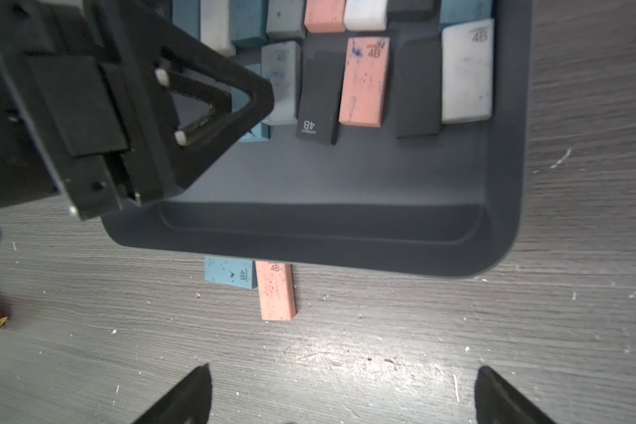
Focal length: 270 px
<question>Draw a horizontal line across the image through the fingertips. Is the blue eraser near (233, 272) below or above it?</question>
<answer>The blue eraser near (233, 272) appears above the fingertips in the image.</answer>
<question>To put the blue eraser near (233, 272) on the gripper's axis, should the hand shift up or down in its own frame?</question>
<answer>To aim directly at the blue eraser near (233, 272), the end effector must shift, in its own frame, down.</answer>
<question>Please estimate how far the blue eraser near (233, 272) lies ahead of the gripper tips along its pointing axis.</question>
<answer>In the gripper's forward direction, the gap from the tips to the blue eraser near (233, 272) measures 10.3 cm.</answer>
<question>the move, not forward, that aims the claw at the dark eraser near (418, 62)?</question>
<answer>In the wrist camera view, aligning the jaws with the dark eraser near (418, 62) takes a move of 3.7 cm right and 9.6 cm up.</answer>
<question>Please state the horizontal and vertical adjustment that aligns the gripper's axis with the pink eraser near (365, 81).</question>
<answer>The alignment correction needed for the pink eraser near (365, 81) in the gripper's own frame is 0.8 cm right and 8.7 cm up.</answer>
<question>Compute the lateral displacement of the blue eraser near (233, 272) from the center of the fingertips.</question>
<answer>The left/right displacement of the blue eraser near (233, 272) relative to the tool tip is 8.7 cm left.</answer>
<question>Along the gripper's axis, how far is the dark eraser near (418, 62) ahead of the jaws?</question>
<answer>The forward offset of the dark eraser near (418, 62) from the gripper's fingertips along the gripper's pointing direction is 10.8 cm.</answer>
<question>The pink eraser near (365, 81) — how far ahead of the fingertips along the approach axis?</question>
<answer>The fingertips would come level with the pink eraser near (365, 81) after a forward move of 11.3 cm.</answer>
